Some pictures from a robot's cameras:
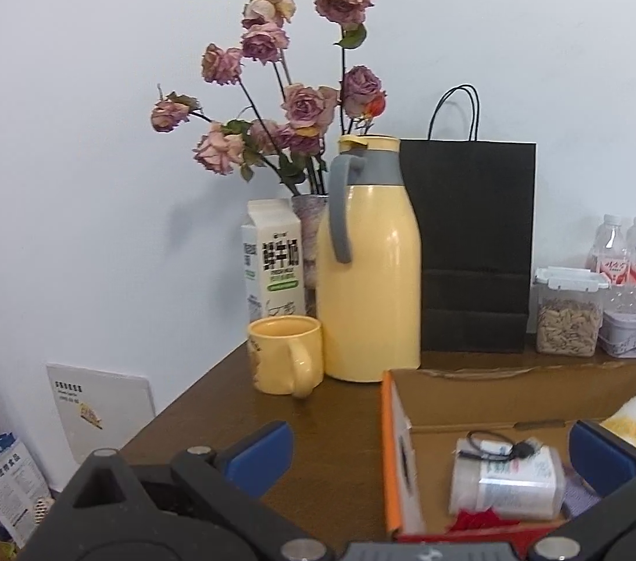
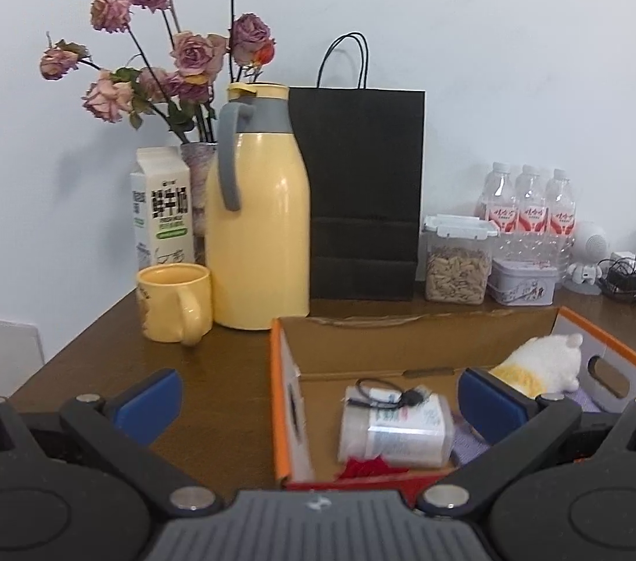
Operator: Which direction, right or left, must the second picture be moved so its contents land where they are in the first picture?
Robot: Right.
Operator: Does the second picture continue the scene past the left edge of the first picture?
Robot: No.
